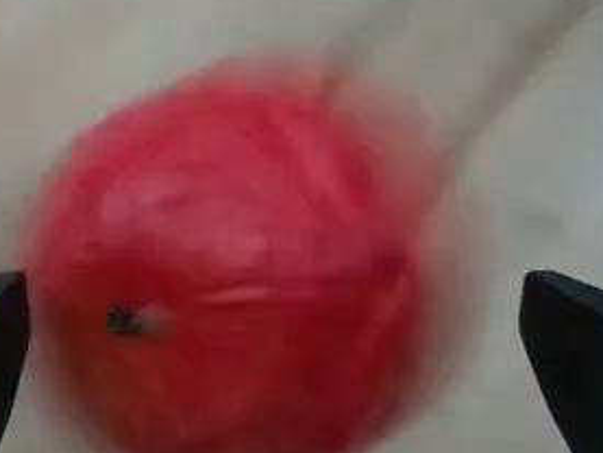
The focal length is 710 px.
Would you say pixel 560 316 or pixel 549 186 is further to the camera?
pixel 549 186

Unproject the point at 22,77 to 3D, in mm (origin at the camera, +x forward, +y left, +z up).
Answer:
(166, 69, 37)

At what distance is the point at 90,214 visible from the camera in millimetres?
152

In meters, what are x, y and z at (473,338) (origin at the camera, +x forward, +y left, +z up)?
(0.201, -0.046, -0.030)

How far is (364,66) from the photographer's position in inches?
7.96

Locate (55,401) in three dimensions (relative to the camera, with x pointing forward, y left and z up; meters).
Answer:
(0.159, 0.056, -0.040)

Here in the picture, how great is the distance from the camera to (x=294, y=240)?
0.525 ft

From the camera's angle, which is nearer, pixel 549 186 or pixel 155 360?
pixel 155 360

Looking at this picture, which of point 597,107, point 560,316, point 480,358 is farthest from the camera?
point 597,107

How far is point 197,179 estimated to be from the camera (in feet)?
0.512

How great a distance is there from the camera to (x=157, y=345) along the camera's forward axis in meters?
0.150

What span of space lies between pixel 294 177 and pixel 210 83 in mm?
39

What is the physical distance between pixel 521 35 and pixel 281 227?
4.48 inches

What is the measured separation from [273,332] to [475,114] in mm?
99

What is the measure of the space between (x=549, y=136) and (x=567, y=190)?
1.7 centimetres

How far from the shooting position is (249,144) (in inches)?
6.42

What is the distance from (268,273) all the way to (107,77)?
0.066 m

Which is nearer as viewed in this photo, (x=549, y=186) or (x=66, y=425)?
(x=66, y=425)

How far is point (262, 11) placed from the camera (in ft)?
0.633

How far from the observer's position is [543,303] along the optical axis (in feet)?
0.356

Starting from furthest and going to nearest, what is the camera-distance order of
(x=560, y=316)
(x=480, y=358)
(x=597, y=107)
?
(x=597, y=107), (x=480, y=358), (x=560, y=316)

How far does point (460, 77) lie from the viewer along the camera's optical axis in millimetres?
214

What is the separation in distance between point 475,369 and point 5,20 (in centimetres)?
15.4
